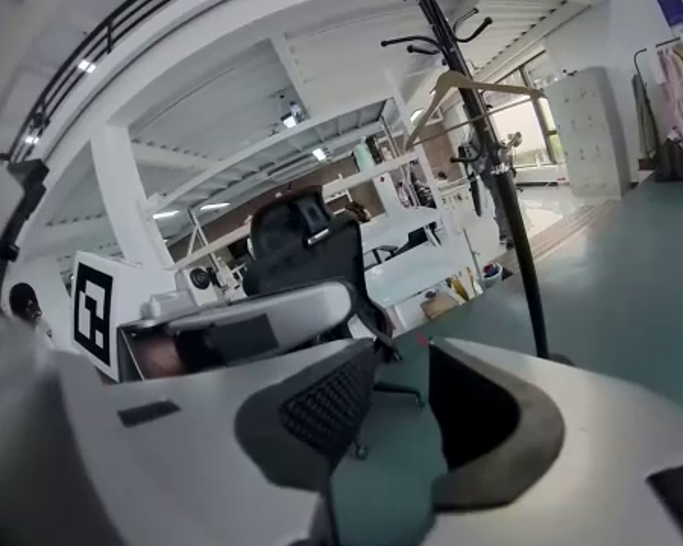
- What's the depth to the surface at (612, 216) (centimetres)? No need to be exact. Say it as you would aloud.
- One hundred twenty-six centimetres
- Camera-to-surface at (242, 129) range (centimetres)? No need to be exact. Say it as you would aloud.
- Two hundred ninety-seven centimetres
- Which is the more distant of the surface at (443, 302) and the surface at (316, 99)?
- The surface at (316, 99)
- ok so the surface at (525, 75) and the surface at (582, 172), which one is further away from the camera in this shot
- The surface at (525, 75)
